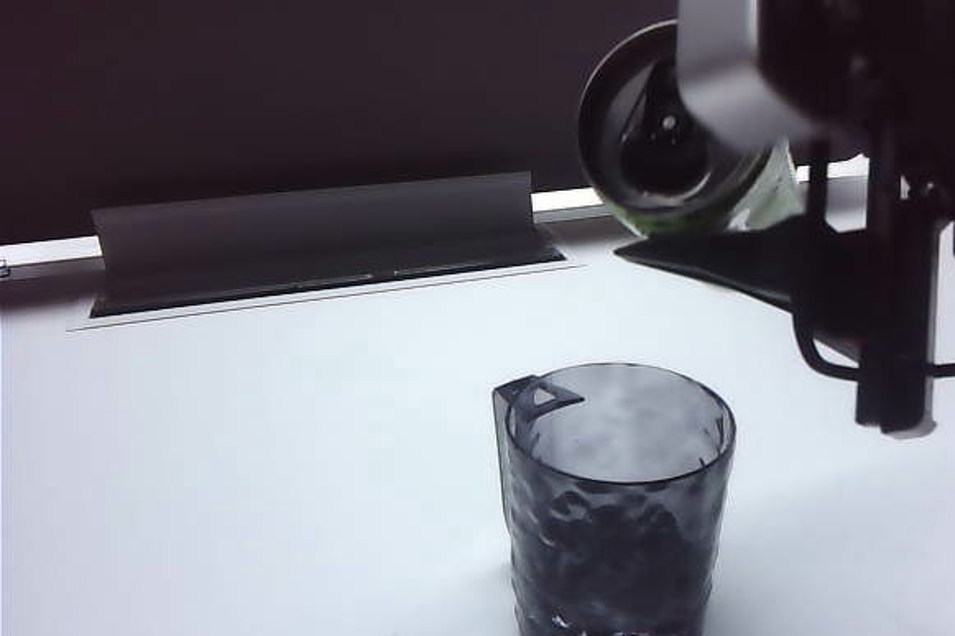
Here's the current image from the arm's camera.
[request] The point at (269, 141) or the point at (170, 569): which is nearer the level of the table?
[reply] The point at (170, 569)
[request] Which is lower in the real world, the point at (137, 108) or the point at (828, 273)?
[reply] The point at (137, 108)
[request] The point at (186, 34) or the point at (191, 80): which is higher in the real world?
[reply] The point at (186, 34)
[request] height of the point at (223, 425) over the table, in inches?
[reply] 0.0 inches
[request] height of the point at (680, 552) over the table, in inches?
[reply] 2.6 inches
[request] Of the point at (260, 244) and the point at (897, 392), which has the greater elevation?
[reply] The point at (897, 392)
